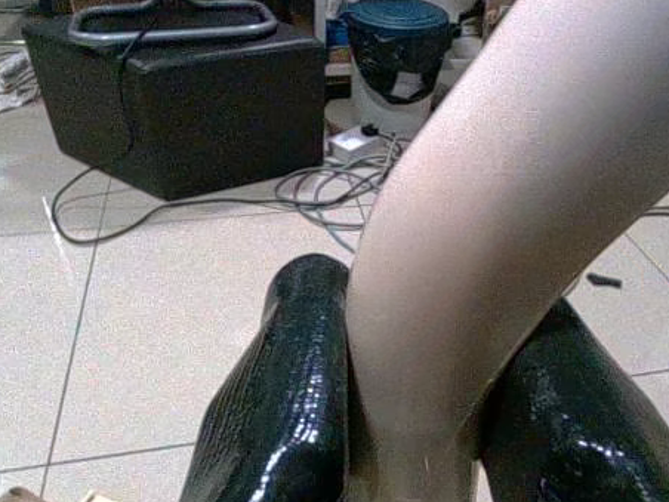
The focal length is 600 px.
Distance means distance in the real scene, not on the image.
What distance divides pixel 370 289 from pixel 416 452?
0.073ft

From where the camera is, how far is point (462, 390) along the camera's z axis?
6.5 cm

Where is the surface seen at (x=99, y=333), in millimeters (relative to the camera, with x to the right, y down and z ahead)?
(-369, 131, 966)

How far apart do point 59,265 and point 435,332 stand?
1141 millimetres

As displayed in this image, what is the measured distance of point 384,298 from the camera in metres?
0.062

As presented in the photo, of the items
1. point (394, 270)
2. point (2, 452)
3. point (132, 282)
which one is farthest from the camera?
point (132, 282)

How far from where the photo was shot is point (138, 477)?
2.562ft

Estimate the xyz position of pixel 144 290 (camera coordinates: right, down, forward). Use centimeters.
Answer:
(-32.3, 6.8, 104.0)

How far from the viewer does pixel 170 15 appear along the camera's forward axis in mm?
1225

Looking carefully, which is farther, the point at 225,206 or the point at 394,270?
the point at 225,206

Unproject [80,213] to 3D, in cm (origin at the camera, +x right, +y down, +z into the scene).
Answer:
(-50.2, -7.4, 121.2)

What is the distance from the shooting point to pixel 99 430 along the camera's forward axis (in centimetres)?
83.4

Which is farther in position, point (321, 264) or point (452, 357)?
point (321, 264)

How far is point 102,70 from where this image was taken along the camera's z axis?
112.9 cm

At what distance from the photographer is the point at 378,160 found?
4.526 ft

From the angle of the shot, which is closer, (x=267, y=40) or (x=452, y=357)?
(x=452, y=357)

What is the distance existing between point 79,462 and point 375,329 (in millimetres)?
847

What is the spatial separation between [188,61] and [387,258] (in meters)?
1.128

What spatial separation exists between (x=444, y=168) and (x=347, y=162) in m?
1.327

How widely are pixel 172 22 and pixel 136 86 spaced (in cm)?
17.4

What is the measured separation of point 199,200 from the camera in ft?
4.108

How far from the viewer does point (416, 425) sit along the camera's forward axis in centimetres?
6.9

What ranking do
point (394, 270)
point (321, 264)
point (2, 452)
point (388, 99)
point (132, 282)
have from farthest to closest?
point (388, 99) → point (132, 282) → point (2, 452) → point (321, 264) → point (394, 270)
